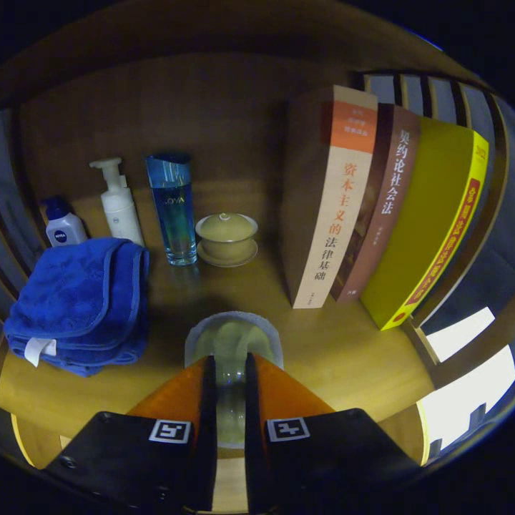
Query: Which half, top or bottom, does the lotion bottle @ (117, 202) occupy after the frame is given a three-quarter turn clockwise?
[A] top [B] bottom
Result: B
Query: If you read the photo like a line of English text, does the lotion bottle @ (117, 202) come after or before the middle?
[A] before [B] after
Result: A
